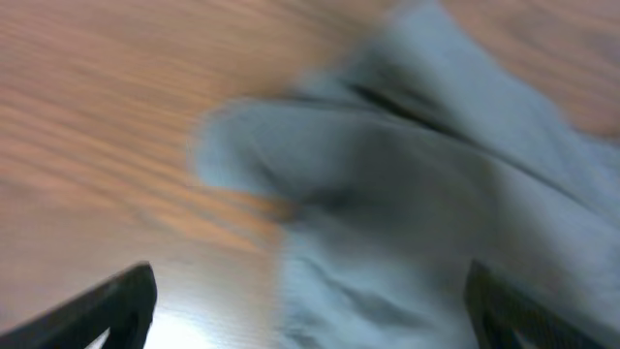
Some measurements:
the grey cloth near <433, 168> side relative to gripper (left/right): right
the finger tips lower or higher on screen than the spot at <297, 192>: lower
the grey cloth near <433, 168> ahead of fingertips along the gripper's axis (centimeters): 17.3
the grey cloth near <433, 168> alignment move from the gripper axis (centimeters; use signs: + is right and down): 10.6, 3.5
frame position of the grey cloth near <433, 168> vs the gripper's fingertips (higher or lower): higher
